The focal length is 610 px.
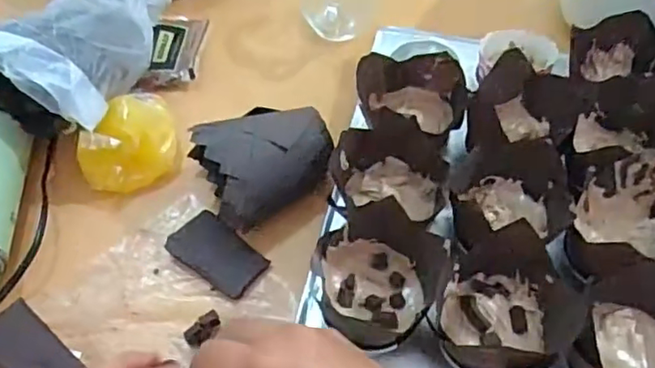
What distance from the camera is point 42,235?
1.428 ft

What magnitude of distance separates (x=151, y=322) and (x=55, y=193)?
13.8 centimetres

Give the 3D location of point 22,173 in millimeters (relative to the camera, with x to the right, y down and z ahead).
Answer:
(-226, -8, 453)

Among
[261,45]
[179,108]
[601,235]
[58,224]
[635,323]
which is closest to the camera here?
[635,323]

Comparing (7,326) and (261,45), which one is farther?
(261,45)

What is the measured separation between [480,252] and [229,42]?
0.329 m

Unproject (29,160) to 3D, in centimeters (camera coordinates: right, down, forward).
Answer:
(-23.0, -1.8, 47.1)

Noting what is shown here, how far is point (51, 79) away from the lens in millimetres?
430

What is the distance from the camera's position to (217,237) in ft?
1.468

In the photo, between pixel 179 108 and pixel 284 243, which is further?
pixel 179 108

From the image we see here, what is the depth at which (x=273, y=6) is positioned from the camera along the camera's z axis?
626mm

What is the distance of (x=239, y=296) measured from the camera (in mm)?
422

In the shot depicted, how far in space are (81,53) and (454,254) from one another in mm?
301

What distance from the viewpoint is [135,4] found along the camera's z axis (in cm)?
54.9

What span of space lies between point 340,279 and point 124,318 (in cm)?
15.1

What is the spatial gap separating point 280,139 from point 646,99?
27.7cm

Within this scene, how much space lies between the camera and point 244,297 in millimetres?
421

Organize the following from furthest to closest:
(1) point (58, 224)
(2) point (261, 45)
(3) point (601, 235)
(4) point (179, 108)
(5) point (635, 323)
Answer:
(2) point (261, 45), (4) point (179, 108), (1) point (58, 224), (3) point (601, 235), (5) point (635, 323)

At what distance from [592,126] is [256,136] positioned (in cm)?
24.8

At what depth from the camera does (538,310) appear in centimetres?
36.8

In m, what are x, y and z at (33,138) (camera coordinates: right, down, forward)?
(-0.233, -0.036, 0.484)

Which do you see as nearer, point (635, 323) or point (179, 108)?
point (635, 323)

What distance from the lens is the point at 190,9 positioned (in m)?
0.610
